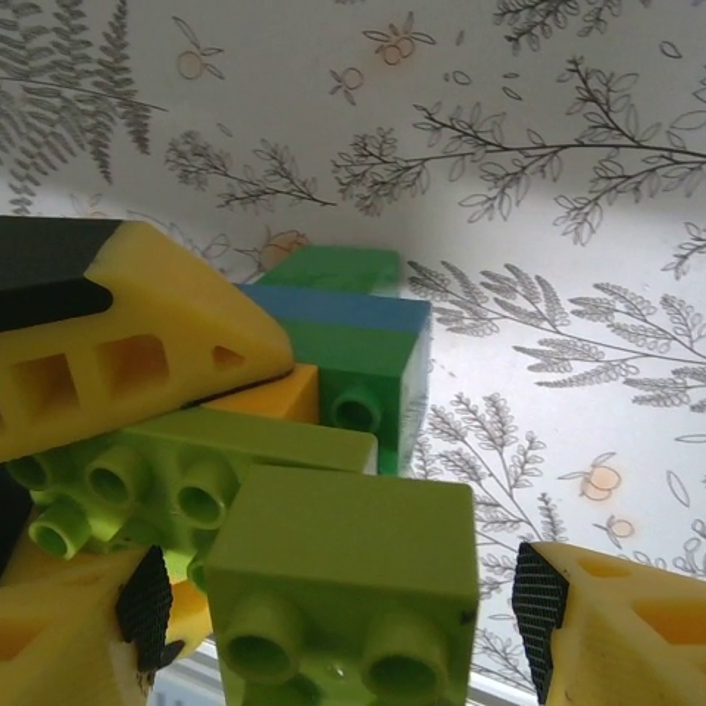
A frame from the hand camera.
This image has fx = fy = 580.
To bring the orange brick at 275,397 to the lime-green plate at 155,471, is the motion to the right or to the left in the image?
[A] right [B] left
B
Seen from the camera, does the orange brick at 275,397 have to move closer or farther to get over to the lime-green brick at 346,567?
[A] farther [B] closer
B
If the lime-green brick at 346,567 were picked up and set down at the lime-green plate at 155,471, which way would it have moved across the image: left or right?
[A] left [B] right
A
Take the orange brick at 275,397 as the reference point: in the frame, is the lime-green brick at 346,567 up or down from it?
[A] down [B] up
A
